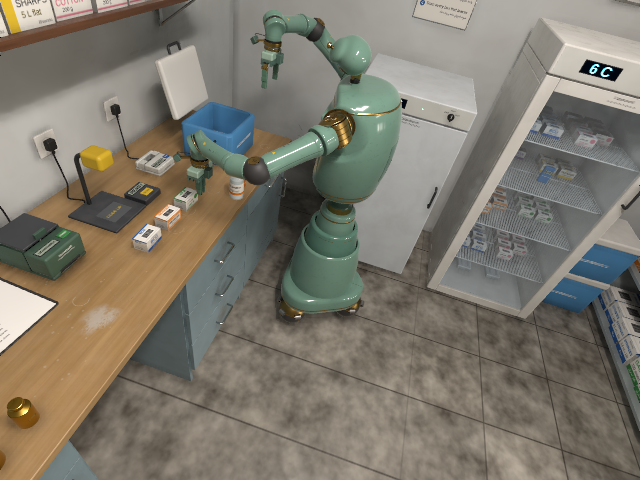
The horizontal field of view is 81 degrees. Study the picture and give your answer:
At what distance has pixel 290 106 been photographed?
8.753ft

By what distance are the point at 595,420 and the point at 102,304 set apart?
8.109 feet

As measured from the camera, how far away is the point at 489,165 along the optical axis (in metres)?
1.95

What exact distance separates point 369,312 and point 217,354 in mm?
929

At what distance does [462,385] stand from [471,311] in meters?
0.57

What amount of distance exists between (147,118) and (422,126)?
137.8 cm

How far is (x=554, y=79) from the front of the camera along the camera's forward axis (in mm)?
1560

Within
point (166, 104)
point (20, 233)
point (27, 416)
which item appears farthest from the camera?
point (166, 104)

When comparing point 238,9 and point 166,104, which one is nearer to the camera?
point 166,104

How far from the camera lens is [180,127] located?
1.98 meters

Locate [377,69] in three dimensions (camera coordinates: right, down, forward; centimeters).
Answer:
(30.5, -90.5, 198.1)

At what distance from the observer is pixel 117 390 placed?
172.4 cm

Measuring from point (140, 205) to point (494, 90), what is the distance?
2.08 meters

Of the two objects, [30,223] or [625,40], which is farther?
[625,40]

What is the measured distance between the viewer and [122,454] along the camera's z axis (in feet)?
5.07

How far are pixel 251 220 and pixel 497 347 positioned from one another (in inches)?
65.63

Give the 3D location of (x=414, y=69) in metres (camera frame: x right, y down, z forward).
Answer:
(0.531, -0.957, 2.096)

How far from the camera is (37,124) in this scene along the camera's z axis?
1.30 m

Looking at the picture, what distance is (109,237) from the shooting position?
1.34m

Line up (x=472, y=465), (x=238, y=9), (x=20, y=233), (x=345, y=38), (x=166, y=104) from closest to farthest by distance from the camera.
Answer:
(x=20, y=233) → (x=345, y=38) → (x=472, y=465) → (x=166, y=104) → (x=238, y=9)

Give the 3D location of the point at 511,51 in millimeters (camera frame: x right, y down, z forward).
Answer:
(1083, -1066, 2112)

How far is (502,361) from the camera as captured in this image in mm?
2213

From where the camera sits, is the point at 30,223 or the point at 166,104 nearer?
the point at 30,223
